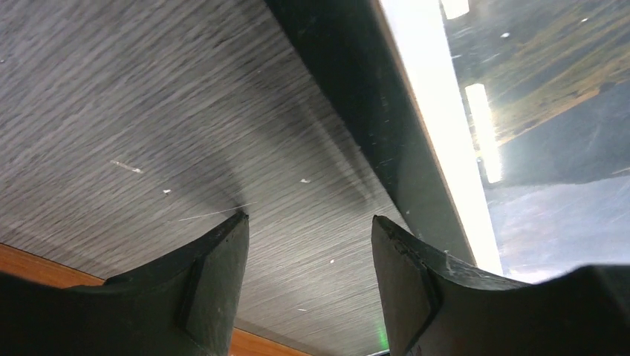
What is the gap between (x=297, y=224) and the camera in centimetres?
15.8

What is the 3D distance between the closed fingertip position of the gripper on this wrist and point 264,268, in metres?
0.055

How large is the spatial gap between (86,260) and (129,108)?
0.326 feet

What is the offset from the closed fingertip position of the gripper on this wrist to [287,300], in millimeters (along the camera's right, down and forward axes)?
(-16, 66, 73)

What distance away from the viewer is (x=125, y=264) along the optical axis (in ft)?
0.534

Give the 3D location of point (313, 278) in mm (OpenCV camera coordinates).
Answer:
(-1, 62, 203)

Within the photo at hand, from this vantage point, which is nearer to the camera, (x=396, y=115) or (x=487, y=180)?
(x=396, y=115)

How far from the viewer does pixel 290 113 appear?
111mm

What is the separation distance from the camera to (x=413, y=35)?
0.307ft

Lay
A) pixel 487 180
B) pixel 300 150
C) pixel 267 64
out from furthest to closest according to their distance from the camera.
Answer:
1. pixel 487 180
2. pixel 300 150
3. pixel 267 64

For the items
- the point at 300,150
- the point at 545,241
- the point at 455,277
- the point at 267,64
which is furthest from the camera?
the point at 545,241

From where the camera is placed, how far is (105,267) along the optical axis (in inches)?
6.40

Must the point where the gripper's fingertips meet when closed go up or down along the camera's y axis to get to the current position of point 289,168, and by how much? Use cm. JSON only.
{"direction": "up", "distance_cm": 2.2}

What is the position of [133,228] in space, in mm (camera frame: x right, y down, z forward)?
(-82, 22, 143)

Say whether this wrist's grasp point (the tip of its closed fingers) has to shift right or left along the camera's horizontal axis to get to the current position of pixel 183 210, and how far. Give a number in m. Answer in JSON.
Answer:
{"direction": "left", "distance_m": 0.055}

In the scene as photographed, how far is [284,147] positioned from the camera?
0.122 m

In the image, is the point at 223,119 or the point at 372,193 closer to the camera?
the point at 223,119

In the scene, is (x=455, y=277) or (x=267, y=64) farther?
(x=267, y=64)

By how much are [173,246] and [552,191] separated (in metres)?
0.190

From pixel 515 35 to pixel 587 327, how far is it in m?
0.091

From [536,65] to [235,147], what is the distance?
107 millimetres

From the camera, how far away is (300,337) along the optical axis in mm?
280

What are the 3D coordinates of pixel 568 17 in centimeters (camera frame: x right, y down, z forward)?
(7.6, -4.8, 9.5)

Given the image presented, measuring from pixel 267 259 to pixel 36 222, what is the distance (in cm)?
10.5

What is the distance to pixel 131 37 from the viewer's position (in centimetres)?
8.6

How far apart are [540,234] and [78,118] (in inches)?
9.15

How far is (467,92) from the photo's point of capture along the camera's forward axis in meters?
0.111
